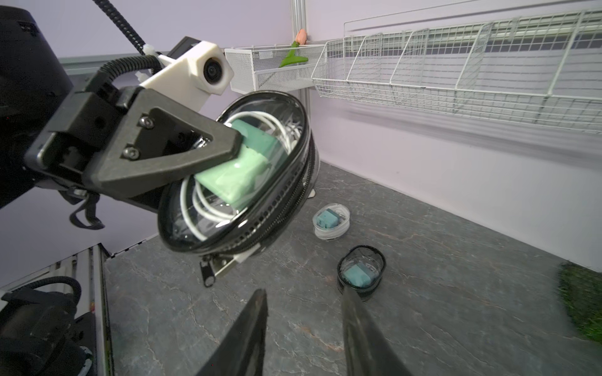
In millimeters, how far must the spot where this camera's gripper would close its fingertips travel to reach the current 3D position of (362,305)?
26

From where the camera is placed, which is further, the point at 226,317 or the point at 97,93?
the point at 226,317

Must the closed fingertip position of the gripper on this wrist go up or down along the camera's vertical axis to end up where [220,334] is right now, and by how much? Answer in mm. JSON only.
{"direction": "down", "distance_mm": 188}

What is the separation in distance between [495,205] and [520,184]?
6.4cm

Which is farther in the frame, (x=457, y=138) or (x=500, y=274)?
(x=457, y=138)

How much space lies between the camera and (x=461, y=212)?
0.549 metres

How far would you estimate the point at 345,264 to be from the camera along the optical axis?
0.420 m

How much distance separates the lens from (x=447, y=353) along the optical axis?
12.34 inches

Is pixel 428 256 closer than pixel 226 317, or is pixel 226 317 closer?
pixel 226 317

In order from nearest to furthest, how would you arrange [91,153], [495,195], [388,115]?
[91,153] < [495,195] < [388,115]

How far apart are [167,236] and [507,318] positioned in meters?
0.505

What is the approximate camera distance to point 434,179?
22.71 inches

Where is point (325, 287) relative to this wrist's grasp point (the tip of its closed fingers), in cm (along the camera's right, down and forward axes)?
(4.5, 14.1, 31.9)

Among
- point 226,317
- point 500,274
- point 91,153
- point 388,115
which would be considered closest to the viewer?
point 91,153

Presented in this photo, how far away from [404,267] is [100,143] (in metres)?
0.492

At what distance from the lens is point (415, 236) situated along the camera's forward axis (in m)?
0.505

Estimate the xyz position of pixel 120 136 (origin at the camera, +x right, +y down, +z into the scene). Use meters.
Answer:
(-0.103, -0.025, 0.119)

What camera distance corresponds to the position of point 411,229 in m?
0.523

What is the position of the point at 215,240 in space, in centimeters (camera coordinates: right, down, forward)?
(-4.0, 2.5, 9.6)

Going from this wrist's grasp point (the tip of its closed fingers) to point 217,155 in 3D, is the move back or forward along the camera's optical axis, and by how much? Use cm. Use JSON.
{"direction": "forward", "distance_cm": 2.0}

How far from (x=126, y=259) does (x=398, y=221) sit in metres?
0.675

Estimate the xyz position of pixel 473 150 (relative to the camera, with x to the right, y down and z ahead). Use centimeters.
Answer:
(39.8, -6.9, 48.9)

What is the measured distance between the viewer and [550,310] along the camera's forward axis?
1.151 ft

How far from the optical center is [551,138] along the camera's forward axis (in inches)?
15.36

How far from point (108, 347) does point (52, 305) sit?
13.1 cm

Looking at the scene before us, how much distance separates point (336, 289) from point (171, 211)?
0.370 meters

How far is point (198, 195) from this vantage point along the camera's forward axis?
0.115 meters
